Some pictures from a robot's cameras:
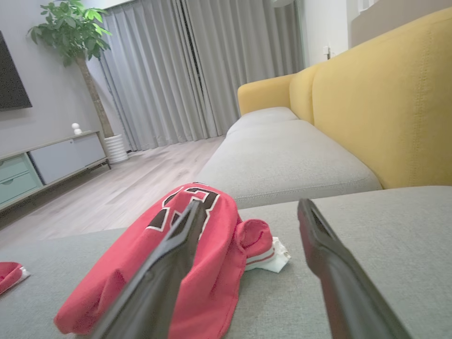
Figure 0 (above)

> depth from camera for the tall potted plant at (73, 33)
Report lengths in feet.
Roughly 9.3 feet.
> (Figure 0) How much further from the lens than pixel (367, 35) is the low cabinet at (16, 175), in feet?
Roughly 2.3 feet farther from the camera.
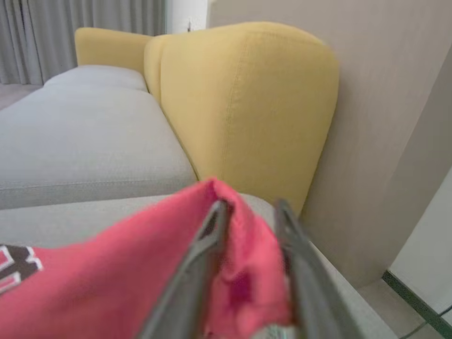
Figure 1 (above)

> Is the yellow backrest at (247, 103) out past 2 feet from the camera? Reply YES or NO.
NO.
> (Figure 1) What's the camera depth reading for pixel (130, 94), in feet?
I'd estimate 4.0 feet.
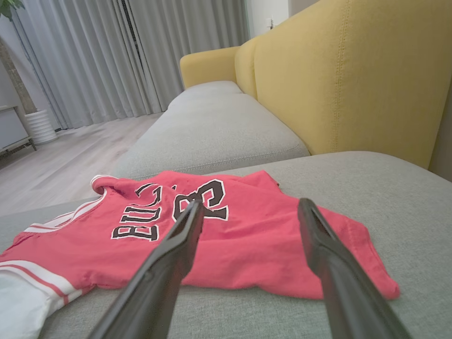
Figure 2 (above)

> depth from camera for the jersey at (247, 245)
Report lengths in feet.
I'd estimate 0.7 feet.
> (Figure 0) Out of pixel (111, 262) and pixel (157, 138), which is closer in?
Pixel (111, 262) sits closer.
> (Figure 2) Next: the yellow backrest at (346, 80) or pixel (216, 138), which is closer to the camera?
The yellow backrest at (346, 80) is closest.
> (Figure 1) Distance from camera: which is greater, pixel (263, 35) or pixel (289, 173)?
Pixel (289, 173) is the farther one.
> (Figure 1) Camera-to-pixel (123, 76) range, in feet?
5.9 feet or so.
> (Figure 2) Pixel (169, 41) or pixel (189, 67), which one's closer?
Pixel (189, 67) is closest.
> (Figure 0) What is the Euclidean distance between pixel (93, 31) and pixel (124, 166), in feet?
Straight line: 5.3 feet.
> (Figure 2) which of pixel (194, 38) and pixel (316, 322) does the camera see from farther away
That's pixel (194, 38).
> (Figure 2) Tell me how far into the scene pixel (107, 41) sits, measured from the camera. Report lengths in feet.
Roughly 10.6 feet.
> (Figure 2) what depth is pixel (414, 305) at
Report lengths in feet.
Looks like 0.5 feet.
